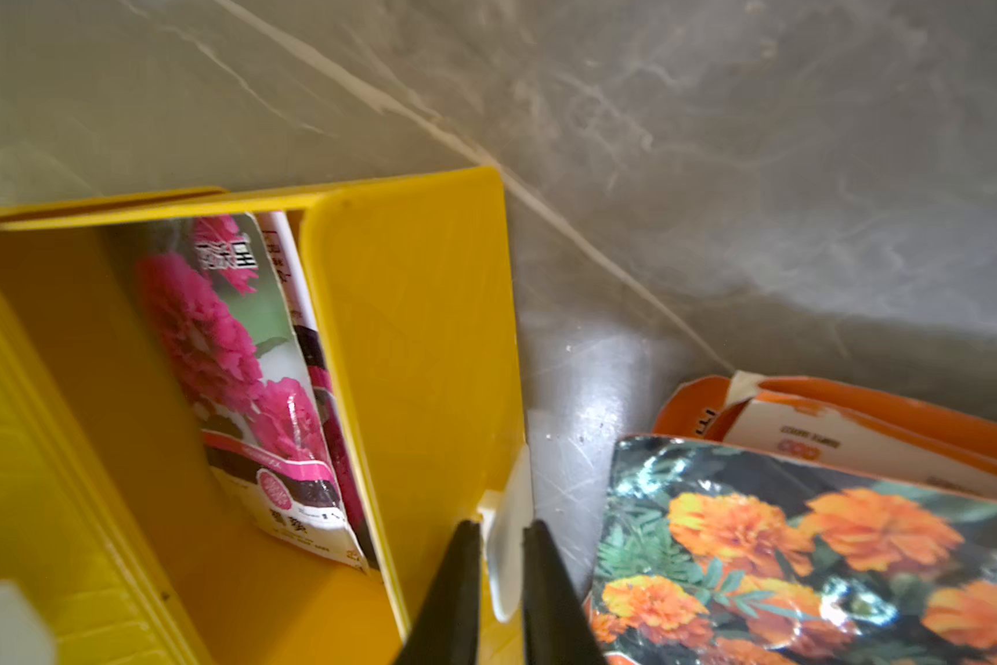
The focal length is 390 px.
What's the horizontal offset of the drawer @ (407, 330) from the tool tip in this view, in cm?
Left by 1.6 centimeters.

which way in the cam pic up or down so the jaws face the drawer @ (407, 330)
Up.

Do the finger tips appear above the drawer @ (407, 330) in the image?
No.

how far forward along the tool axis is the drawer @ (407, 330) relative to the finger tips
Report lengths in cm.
0.5 centimeters.

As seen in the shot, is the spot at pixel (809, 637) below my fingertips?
Yes.

